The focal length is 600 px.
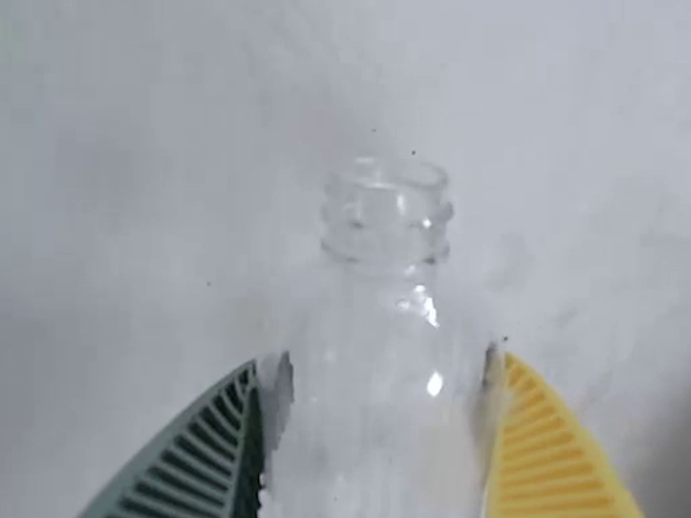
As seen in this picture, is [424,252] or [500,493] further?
[424,252]

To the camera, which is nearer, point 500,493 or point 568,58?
point 500,493

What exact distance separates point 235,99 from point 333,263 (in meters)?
0.050

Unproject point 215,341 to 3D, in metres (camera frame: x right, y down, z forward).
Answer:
(-0.035, 0.022, 0.164)

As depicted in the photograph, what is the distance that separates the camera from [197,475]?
3.72 inches

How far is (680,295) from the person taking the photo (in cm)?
17.3

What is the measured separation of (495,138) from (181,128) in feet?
0.277

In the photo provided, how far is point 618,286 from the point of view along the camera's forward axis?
171 millimetres

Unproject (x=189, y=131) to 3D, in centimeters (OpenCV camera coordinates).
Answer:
(-4.1, -3.4, 16.1)

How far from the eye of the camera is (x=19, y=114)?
158 millimetres

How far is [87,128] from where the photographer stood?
0.159 metres

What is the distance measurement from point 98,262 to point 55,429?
0.047 meters

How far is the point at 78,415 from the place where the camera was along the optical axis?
0.534 ft

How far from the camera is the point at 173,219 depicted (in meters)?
0.162

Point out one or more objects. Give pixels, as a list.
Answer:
- clear bottle (382, 395)

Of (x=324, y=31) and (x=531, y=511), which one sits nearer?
(x=531, y=511)

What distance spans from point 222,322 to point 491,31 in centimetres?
10.7

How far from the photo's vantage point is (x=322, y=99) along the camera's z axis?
16.3 centimetres
